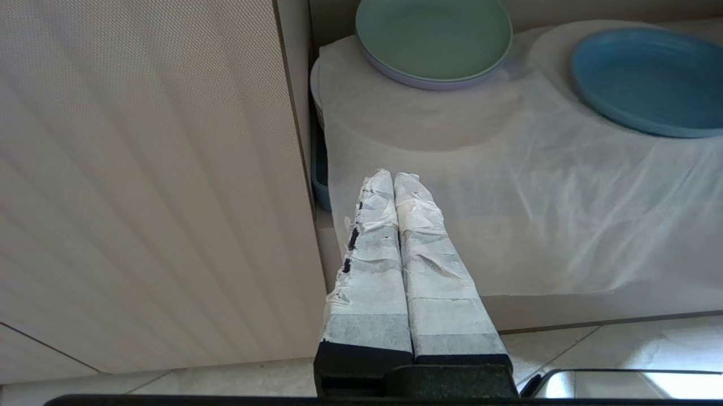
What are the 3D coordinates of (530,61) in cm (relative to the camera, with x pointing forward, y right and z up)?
(47.5, 21.5, 18.9)

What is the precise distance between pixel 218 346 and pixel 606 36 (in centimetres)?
70.2

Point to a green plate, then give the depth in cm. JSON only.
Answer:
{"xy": [434, 36], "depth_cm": 48.4}

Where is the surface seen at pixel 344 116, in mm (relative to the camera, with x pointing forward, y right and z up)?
(382, -21, 94)

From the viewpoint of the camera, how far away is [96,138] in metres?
0.25

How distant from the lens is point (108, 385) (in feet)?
2.18

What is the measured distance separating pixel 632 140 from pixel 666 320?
56.1 centimetres

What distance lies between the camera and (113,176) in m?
0.28

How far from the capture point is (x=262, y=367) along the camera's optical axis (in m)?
0.68

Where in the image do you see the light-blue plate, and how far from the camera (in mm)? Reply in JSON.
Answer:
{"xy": [649, 78], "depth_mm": 449}

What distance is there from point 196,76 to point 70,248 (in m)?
0.24

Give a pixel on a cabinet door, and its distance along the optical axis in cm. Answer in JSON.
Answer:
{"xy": [141, 169], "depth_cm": 27.4}

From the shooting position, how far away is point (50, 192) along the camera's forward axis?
11.17 inches

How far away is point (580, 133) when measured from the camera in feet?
1.30

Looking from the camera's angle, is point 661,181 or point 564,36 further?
point 564,36

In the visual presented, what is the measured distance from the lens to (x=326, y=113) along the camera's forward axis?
0.38 m

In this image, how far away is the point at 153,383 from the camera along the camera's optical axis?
0.67 m

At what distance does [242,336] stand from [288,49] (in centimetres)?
43.5

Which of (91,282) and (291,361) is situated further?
(291,361)

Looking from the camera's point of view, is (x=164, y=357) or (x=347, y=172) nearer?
(x=347, y=172)
